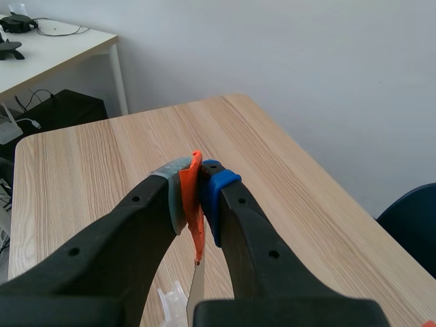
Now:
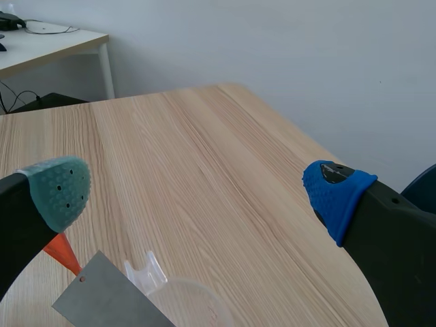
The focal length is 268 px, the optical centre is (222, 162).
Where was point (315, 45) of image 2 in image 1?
[318, 54]
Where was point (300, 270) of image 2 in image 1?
hidden
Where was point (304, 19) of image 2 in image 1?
[309, 29]
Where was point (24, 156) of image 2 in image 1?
[59, 178]
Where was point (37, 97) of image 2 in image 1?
[51, 95]
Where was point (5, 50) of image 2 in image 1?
[23, 58]
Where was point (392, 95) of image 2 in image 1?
[390, 104]
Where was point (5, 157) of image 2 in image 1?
[43, 179]
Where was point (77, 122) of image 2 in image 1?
[99, 141]
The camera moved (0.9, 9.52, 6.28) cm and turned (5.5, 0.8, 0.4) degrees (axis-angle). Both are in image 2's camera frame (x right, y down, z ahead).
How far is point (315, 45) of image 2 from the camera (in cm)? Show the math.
Match in image 1: (318, 54)
Lens distortion: small
Corrected for the turn = (318, 54) rotated by (-5.5, -0.8, -0.4) degrees = (310, 83)
Disparity in y = 83 - 45 = 38 px
Pixels from centre = 83 - 162 = -79 px
Depth = (focal length · move down - pixels from centre · move ahead) / disparity = (268 · 9.52 - (-79) · 6.28) / 38 = (2551.36 - (-496.12)) / 38 = 3047.48 / 38 = 80.2 cm
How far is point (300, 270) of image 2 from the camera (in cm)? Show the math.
Match in image 1: hidden, so can't triangulate
Depth by eye ≈ 33.1 cm
